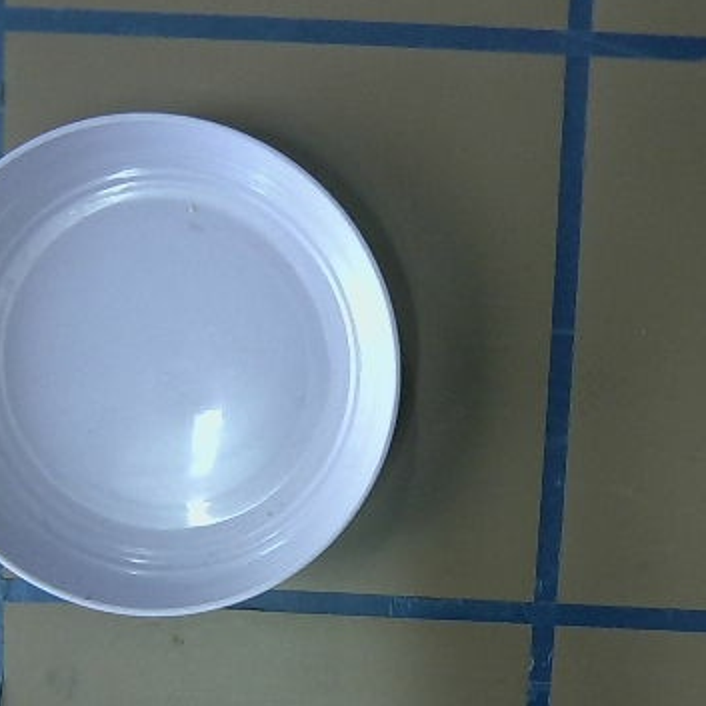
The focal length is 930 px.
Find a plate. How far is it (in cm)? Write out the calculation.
Pixel: (155, 361)
Opposite edges: (151, 115), (151, 615)
Apparent size = 615 − 115 = 500 px
Physical size ≈ 20.1 cm
Depth = focal length × physical size / apparent size = 930 × 20.1 / 500 = 37.4 cm
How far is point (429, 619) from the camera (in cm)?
40.5
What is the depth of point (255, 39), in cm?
38.4
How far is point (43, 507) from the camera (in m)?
0.394
